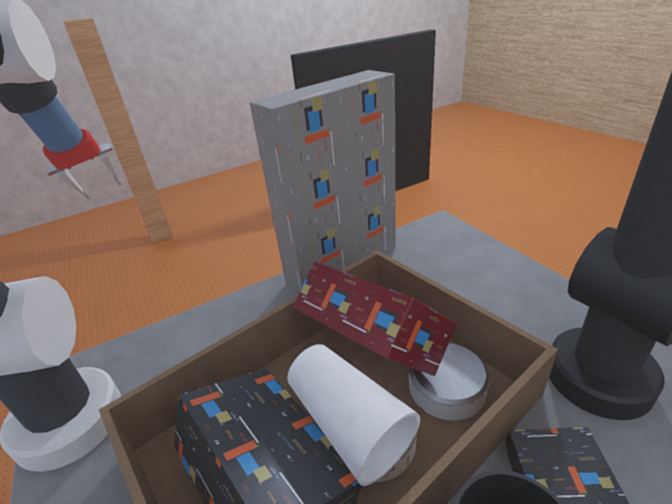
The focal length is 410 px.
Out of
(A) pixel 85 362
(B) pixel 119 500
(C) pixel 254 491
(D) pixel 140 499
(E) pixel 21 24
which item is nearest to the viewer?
(C) pixel 254 491

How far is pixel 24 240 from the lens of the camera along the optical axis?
2.275 metres

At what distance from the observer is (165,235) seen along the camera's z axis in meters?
2.129

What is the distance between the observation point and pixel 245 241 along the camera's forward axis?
2065 millimetres

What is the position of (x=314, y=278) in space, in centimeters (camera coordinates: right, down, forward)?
(-2.5, 3.1, 48.6)

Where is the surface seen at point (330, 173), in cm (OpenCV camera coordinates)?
(-0.7, -10.7, 55.6)

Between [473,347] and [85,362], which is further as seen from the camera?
[85,362]

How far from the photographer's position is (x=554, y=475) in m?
0.356

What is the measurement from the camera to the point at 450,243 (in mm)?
715

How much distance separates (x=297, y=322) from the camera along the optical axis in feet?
1.728

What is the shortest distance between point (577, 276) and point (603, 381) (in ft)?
0.405

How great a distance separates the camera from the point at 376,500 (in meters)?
0.377

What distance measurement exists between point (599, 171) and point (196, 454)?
267.2 centimetres

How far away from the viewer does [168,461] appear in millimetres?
425

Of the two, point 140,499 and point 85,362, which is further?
point 85,362

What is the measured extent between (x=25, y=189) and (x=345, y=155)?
2499mm

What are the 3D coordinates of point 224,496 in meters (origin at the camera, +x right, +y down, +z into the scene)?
(-0.087, 0.192, 0.320)

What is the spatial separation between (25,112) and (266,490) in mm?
536

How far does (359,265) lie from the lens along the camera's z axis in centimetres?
56.2

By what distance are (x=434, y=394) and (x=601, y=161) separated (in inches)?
103.69

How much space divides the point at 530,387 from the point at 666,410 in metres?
0.160

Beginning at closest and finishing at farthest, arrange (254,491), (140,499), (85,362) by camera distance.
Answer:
(254,491) < (140,499) < (85,362)

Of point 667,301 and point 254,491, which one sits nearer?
point 254,491
